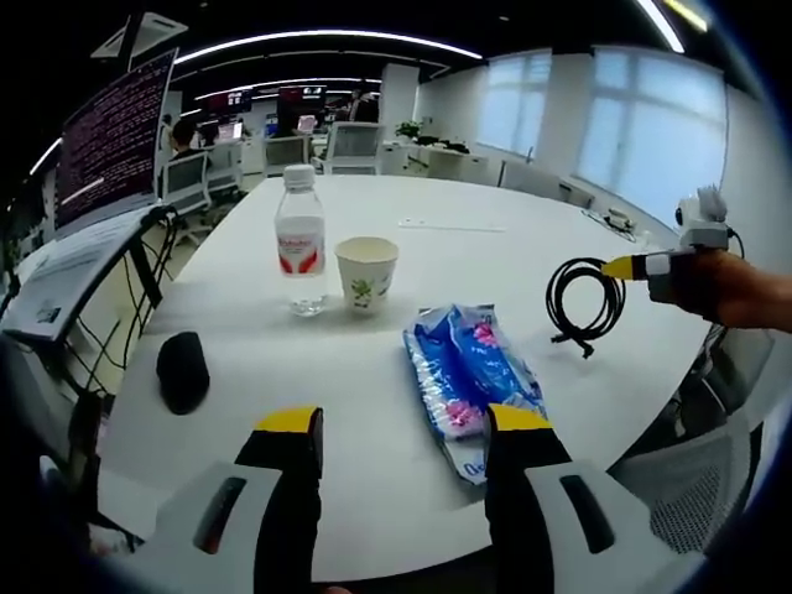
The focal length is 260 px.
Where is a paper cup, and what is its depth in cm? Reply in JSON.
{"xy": [361, 287], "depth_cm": 29.5}
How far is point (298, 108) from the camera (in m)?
2.412
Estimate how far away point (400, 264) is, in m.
0.442
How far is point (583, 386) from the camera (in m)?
0.259
